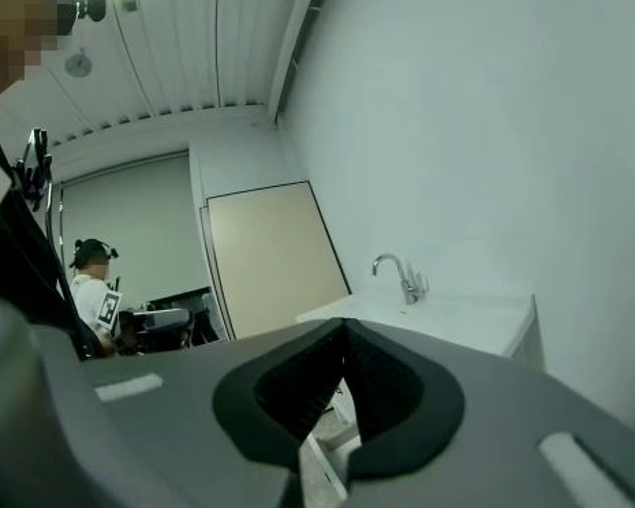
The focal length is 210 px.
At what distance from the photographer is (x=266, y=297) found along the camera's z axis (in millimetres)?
1489

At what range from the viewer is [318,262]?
64.25 inches

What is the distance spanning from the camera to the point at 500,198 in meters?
0.434

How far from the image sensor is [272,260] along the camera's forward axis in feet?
5.115

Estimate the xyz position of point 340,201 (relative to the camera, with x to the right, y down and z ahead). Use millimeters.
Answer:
(154, -358, 1363)

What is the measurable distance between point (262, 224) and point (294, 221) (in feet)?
0.823

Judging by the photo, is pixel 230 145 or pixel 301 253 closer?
pixel 301 253

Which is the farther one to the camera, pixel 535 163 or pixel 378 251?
pixel 378 251

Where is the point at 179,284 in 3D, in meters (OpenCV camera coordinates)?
(-1.404, 0.345, 1.978)

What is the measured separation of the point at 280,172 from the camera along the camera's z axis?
2.062 meters

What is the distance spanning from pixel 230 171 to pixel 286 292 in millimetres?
1358

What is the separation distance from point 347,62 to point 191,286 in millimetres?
2312

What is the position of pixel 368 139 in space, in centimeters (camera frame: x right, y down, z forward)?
(24.2, -56.5, 89.7)

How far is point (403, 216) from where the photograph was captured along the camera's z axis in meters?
0.852

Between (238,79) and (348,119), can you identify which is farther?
(238,79)

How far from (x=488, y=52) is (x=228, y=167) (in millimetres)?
2197

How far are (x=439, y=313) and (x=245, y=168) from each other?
2.082m

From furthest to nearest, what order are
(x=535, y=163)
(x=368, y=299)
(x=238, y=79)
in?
1. (x=238, y=79)
2. (x=368, y=299)
3. (x=535, y=163)

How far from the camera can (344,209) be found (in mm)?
1342

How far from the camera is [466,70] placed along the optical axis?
1.169ft

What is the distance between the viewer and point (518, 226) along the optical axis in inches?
16.14

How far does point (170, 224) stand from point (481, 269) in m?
2.532

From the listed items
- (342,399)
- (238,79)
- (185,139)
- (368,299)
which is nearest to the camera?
(342,399)
